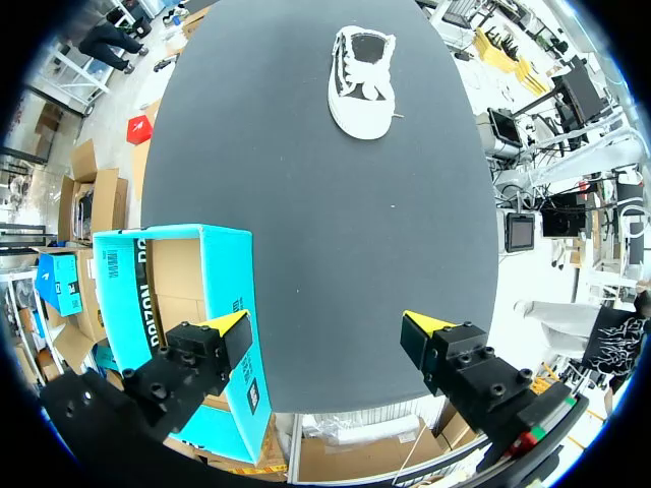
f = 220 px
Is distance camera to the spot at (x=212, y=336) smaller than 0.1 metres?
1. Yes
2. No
1
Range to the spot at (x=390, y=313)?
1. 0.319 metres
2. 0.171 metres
1
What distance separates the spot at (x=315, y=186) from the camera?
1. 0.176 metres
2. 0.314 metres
2
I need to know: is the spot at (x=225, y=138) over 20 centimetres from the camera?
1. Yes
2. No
1
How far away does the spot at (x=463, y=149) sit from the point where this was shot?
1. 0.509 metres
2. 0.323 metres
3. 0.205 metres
2
